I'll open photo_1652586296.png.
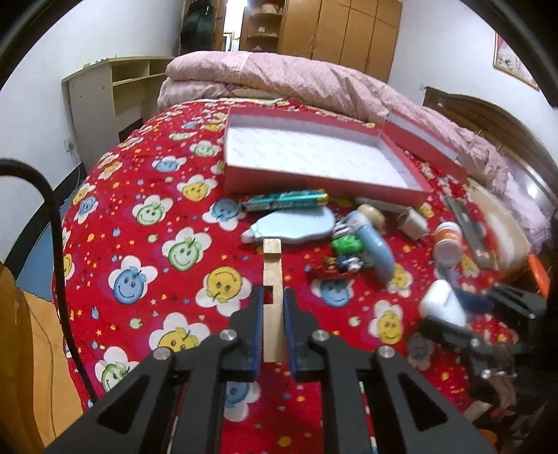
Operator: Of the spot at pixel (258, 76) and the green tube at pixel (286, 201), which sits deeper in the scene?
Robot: The spot at pixel (258, 76).
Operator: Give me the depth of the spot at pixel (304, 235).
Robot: 17.6 cm.
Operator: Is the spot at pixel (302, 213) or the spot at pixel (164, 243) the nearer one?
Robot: The spot at pixel (164, 243).
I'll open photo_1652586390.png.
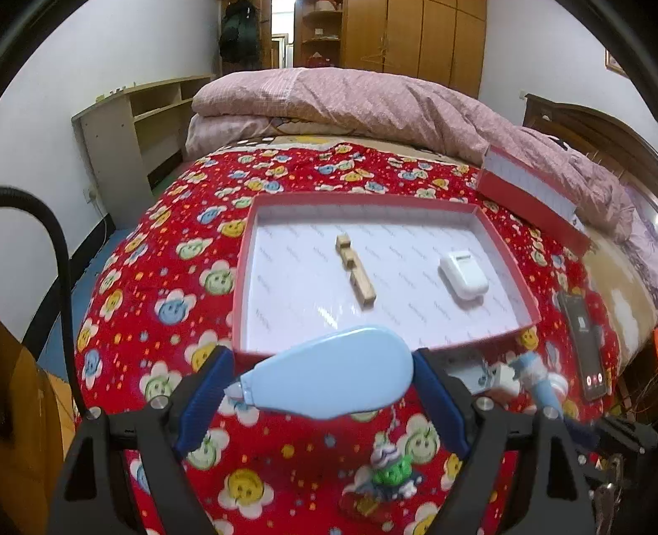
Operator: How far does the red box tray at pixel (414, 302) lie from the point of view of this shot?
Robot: 22.6 cm.
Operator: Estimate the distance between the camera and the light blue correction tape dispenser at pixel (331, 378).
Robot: 9.9 cm.
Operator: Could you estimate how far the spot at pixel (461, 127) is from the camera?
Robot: 61.0 cm.
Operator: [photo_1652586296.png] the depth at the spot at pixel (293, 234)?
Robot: 17.6 cm.
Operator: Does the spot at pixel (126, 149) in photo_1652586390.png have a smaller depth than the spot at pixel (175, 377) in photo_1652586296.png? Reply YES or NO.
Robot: NO.
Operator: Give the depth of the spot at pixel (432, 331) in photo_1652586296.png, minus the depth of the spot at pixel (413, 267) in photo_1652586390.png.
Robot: -14.1 cm.
